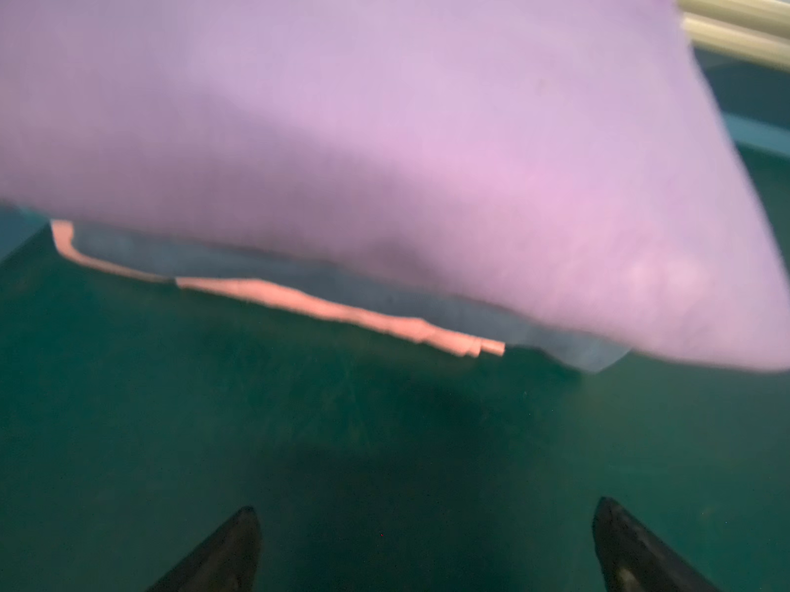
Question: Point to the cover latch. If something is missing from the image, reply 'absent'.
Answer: absent

